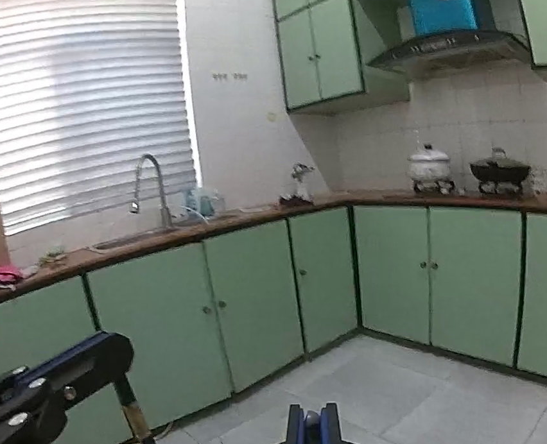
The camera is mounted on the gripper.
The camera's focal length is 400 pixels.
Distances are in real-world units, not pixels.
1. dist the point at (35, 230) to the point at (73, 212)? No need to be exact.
8 inches
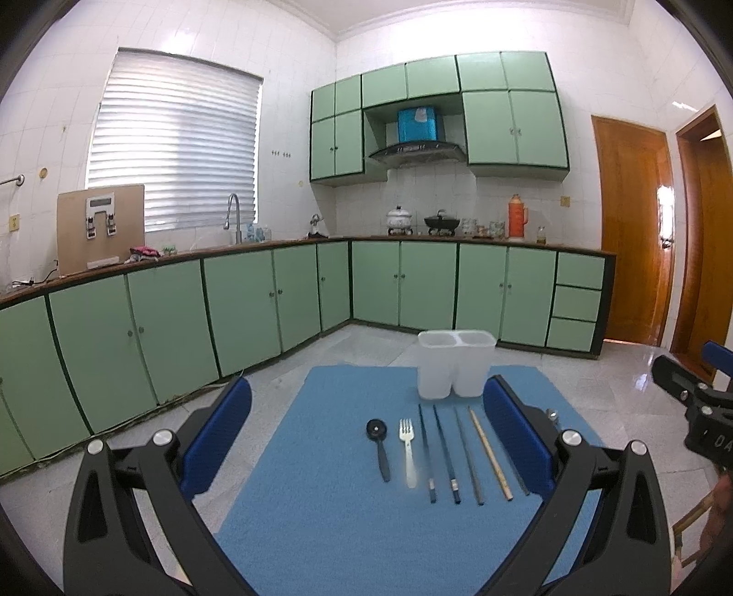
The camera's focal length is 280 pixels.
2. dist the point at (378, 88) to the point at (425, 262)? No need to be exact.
65 inches
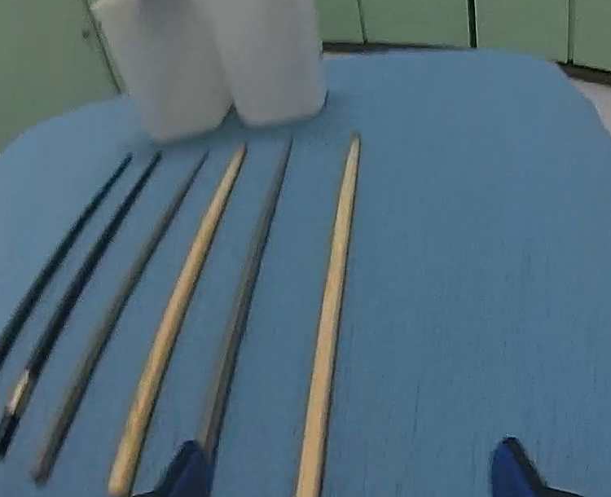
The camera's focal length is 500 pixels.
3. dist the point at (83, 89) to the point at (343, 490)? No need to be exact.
66 inches
